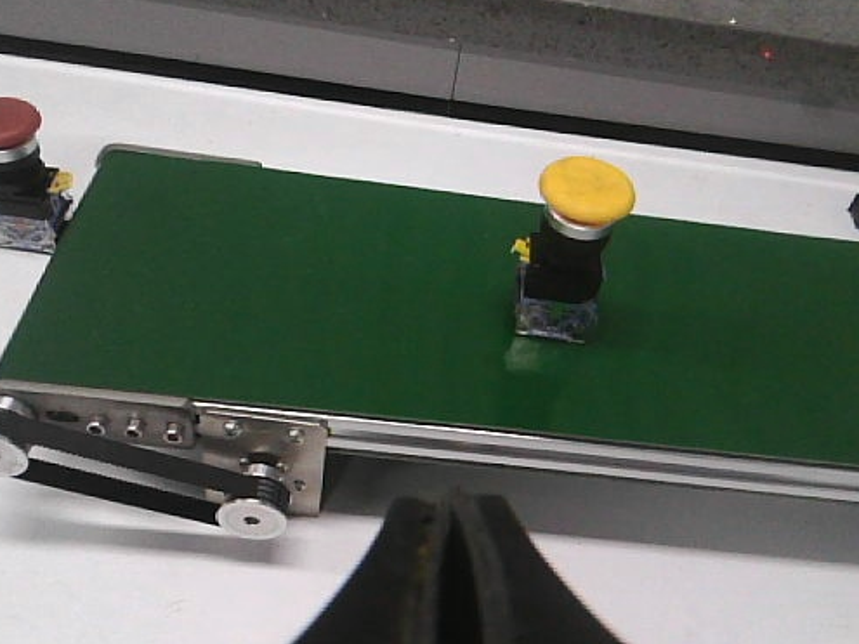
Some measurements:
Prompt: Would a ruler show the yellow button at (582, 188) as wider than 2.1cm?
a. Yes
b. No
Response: a

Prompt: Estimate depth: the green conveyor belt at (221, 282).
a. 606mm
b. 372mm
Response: b

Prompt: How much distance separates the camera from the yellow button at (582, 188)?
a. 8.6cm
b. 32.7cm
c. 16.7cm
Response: b

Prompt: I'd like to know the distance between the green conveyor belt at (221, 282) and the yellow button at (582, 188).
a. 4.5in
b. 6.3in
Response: b

